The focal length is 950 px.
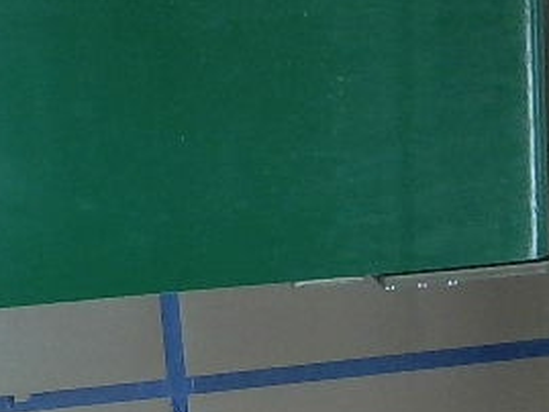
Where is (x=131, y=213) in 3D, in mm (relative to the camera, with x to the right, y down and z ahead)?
(-63, 3, 417)

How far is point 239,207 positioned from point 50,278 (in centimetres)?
9.1

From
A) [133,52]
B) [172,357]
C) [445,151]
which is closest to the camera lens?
[133,52]

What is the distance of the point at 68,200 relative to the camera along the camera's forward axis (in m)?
0.41

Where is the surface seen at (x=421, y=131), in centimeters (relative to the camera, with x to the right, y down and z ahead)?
(6.4, -3.3, 43.1)

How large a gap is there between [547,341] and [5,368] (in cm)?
29.3

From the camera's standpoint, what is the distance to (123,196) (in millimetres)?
416

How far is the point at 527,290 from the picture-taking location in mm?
531

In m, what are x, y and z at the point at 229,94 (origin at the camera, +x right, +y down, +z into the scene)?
(-0.020, -0.049, 0.415)

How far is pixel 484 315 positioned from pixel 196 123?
208mm

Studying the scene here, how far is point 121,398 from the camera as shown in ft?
1.67

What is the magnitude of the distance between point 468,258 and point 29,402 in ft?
0.79

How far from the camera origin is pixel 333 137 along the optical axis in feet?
1.40

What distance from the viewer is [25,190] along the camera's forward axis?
409mm

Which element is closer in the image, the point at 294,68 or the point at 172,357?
the point at 294,68

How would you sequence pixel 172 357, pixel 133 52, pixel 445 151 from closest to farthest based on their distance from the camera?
pixel 133 52
pixel 445 151
pixel 172 357

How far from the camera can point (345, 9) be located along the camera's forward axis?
417 mm

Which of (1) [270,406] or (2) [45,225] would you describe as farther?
(1) [270,406]

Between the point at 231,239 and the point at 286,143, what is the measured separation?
0.161ft

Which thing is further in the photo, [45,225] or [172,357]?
[172,357]

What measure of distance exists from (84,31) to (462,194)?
0.18m

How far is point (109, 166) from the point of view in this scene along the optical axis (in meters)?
0.41

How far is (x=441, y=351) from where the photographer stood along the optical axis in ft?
1.74
